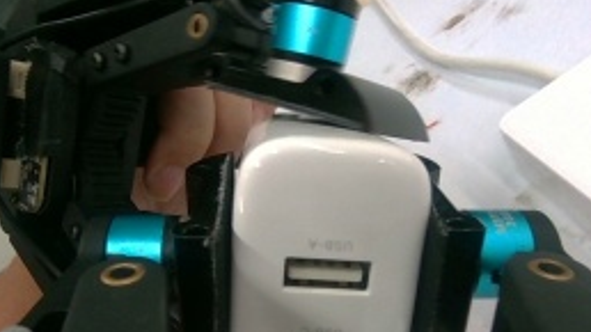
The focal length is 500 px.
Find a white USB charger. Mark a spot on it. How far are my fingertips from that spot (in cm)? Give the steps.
Where the fingertips would meet: pixel (306, 248), depth ≈ 11.2 cm
White USB charger: pixel (333, 186), depth ≈ 8.6 cm
Forward = object depth - fingertip depth = 8.6 - 11.2 = -2.6 cm
Right of the fingertips ≈ 0.3 cm
Down from the fingertips ≈ -1.2 cm
Distance = √(forward² + right² + down²) = √((-2.6)² + 0.3² + (-1.2)²) = 2.9 cm
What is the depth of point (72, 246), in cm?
14.8
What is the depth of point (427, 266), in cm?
9.1
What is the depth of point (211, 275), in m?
0.086
